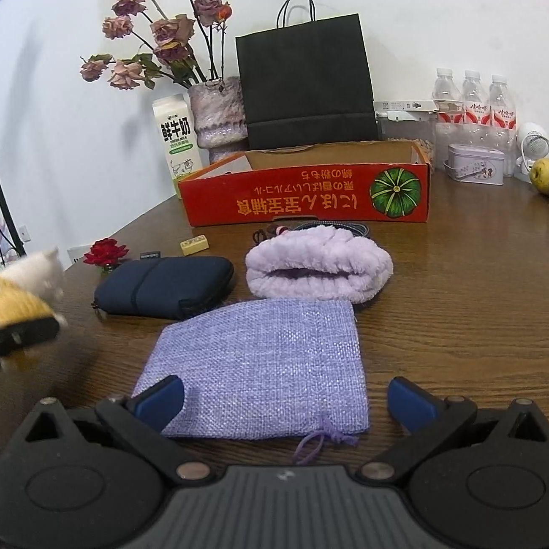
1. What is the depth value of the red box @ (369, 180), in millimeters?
~317 millimeters.
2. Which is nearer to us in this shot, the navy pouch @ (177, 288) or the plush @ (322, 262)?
The plush.
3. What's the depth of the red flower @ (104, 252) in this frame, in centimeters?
~35.1 centimeters.
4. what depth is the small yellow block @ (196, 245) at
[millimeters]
~346 millimeters.
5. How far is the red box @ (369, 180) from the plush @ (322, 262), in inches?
~6.9 inches.
